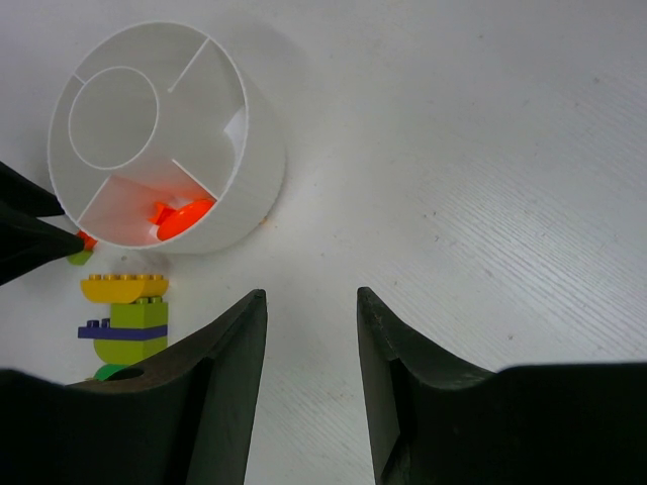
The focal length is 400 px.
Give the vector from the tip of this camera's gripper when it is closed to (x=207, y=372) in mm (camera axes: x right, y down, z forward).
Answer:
(-17, 5, -73)

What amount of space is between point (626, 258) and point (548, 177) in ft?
0.238

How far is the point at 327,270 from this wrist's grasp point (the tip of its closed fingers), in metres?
0.162

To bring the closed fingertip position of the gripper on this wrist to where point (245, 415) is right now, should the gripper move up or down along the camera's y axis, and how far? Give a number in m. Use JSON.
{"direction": "down", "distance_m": 0.027}

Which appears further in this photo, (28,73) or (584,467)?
(28,73)

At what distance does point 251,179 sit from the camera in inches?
9.89

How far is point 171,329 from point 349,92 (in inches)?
9.71

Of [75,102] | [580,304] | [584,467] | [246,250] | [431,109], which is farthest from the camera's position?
[246,250]

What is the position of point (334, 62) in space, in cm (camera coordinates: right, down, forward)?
(0.7, -14.9, 32.4)

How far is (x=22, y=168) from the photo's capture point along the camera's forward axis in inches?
15.52

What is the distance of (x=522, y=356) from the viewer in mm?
272

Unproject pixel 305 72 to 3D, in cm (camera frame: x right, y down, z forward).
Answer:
(-1.6, -14.3, 32.9)

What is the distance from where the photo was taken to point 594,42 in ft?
0.913

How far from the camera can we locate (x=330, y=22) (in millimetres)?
328

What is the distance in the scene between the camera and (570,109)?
0.913 ft

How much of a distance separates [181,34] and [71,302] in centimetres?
26.1

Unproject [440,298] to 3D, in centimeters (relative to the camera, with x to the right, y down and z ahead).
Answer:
(8.3, 3.8, 28.8)

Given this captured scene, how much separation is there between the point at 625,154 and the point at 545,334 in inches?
5.27

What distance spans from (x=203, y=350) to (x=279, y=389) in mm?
241

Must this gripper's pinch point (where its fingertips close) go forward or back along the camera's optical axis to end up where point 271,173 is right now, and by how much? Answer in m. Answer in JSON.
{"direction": "forward", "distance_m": 0.126}

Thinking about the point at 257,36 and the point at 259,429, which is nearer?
the point at 259,429

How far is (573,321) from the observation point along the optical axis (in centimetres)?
26.6

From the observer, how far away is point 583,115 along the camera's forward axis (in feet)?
0.904

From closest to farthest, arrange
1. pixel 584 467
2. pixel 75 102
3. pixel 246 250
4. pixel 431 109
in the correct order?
1. pixel 584 467
2. pixel 75 102
3. pixel 431 109
4. pixel 246 250

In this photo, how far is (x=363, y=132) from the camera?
313 mm

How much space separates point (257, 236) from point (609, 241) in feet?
0.833

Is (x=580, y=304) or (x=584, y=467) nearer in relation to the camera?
(x=584, y=467)
